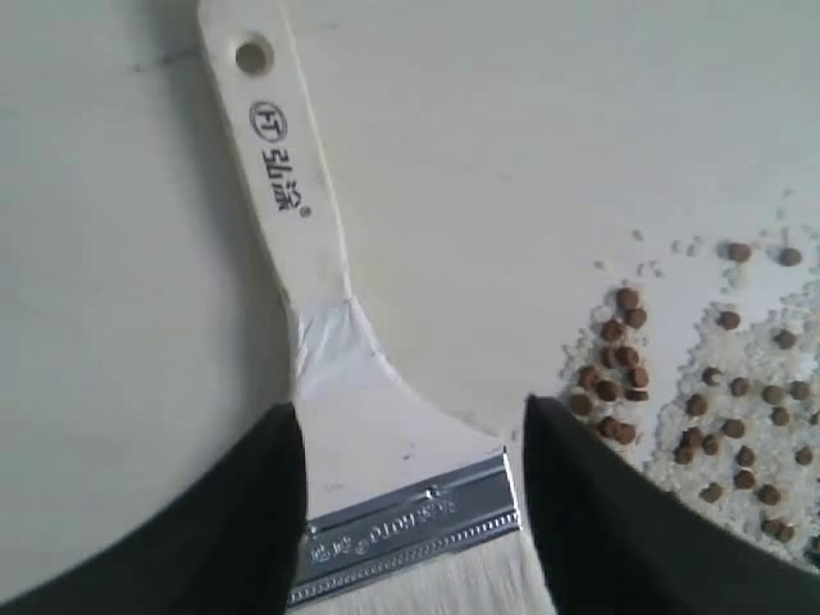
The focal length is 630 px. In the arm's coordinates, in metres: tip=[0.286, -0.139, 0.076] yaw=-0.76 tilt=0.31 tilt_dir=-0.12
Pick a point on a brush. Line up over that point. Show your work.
Brush: pixel (411, 487)
Spot straight below the gripper: (351, 343)
Gap right in the image ≈ 0.018 m
Gap up in the image ≈ -0.046 m
Image right, in the arm's axes = (cos(yaw), sin(yaw)) = (cos(-0.76), sin(-0.76)) = (0.725, -0.689)
Image up, in the arm's axes = (-sin(yaw), cos(yaw)) = (0.689, 0.725)
Move = gap right * image right + gap up * image up = 0.018 * (0.725, -0.689) + (-0.046) * (0.689, 0.725) = (-0.019, -0.046) m
Target = tip + move = (0.286, -0.139) + (-0.019, -0.046) = (0.267, -0.185) m
Distance to move = sqrt((-0.019)^2 + (-0.046)^2) = 0.050 m
Already lined up (within 0.02 m)? 0.050 >= 0.02, so no
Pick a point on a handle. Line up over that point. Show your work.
Handle: pixel (249, 44)
Spot straight below the gripper: (351, 343)
Gap right in the image ≈ -0.026 m
Gap up in the image ≈ 0.087 m
Image right, in the arm's axes = (cos(yaw), sin(yaw)) = (cos(-0.76), sin(-0.76)) = (0.725, -0.689)
Image up, in the arm's axes = (-sin(yaw), cos(yaw)) = (0.689, 0.725)
Move = gap right * image right + gap up * image up = -0.026 * (0.725, -0.689) + 0.087 * (0.689, 0.725) = (0.041, 0.081) m
Target = tip + move = (0.286, -0.139) + (0.041, 0.081) = (0.327, -0.058) m
Distance to move = sqrt(0.041^2 + 0.081^2) = 0.091 m
Already lined up (within 0.02 m)? 0.091 >= 0.02, so no
